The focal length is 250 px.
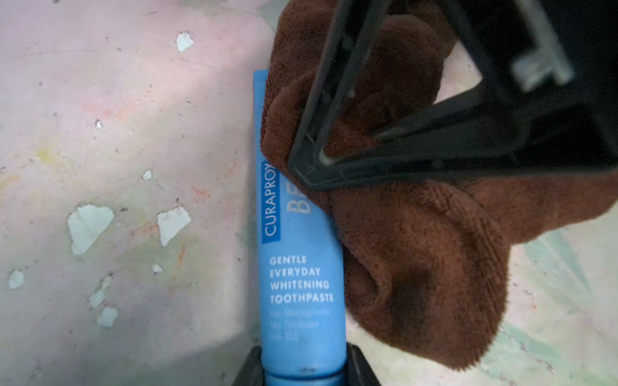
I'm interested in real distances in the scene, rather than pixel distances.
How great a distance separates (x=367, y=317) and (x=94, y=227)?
11.7cm

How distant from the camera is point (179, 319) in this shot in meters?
0.094

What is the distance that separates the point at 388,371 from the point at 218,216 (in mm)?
91

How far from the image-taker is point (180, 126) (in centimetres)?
11.8

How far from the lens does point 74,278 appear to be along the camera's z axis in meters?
0.096

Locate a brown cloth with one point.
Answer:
(417, 258)

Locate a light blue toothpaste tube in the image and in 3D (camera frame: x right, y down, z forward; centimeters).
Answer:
(299, 277), at (-0.3, 2.7, 8.2)

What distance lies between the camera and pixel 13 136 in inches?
4.36

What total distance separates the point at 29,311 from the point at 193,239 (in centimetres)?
6.5

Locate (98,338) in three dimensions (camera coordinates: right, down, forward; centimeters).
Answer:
(-8.0, 5.2, 9.0)

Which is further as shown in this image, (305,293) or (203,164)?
(203,164)

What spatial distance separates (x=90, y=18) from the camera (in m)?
0.133

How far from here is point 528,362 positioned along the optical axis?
10.1 cm

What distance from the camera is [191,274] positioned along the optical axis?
100 millimetres

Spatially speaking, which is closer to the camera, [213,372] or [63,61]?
[213,372]

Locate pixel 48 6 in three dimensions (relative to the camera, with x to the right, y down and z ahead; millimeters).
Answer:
(-137, -92, 133)

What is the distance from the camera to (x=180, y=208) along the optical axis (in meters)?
0.107

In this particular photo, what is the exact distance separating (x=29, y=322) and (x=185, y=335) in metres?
0.059

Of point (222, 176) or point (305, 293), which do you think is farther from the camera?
point (222, 176)
